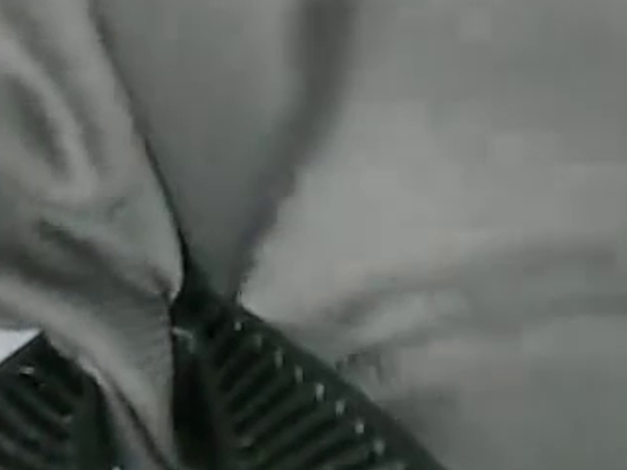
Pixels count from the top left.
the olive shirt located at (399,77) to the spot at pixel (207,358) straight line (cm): 4.3
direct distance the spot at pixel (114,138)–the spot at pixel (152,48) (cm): 1.2
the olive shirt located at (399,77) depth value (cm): 11.0
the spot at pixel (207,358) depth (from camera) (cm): 11.4
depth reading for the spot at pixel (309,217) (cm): 11.6
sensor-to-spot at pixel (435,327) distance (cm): 12.3
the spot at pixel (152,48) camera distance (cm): 10.7
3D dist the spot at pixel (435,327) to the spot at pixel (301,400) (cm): 2.6
